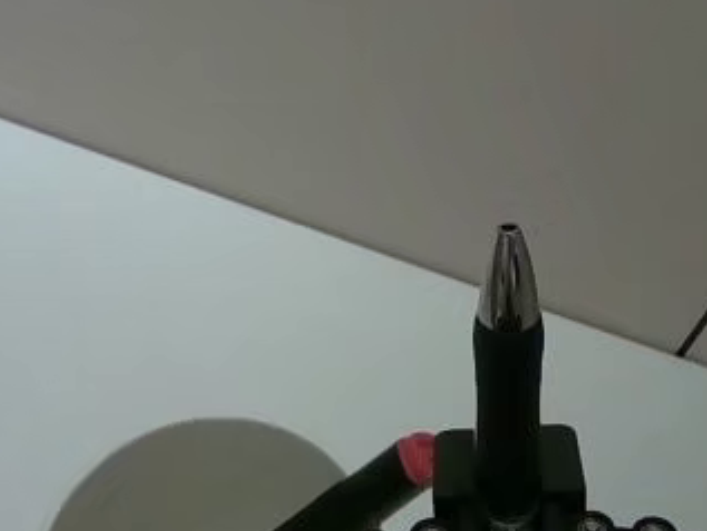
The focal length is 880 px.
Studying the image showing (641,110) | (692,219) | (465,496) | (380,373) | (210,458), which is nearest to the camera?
(465,496)

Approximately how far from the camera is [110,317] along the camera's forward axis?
0.431 m

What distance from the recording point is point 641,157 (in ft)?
1.264

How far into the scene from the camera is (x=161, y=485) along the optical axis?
10.81 inches

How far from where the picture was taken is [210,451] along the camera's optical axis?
0.275m

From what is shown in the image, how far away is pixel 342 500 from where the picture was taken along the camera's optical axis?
224 millimetres

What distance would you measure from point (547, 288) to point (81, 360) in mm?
231

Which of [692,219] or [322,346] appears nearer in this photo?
[692,219]

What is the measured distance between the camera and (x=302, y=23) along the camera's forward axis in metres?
0.395

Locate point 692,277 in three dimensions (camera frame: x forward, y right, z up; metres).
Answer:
(0.427, 0.171, -0.007)

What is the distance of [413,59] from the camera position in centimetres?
38.9

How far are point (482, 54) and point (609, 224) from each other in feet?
0.362

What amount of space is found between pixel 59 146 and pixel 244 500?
27.3 centimetres

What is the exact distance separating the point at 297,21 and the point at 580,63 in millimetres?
128

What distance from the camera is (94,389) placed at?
40.8 centimetres

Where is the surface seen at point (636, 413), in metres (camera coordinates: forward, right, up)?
(0.448, 0.147, -0.077)

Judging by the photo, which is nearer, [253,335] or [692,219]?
[692,219]

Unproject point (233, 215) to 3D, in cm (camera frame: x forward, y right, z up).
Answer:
(48.2, -6.3, 2.8)

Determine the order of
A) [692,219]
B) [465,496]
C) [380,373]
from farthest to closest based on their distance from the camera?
[380,373]
[692,219]
[465,496]

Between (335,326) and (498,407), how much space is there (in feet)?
1.003

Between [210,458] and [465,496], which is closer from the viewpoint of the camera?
[465,496]

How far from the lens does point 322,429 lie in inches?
16.29

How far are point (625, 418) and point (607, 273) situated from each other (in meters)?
0.075
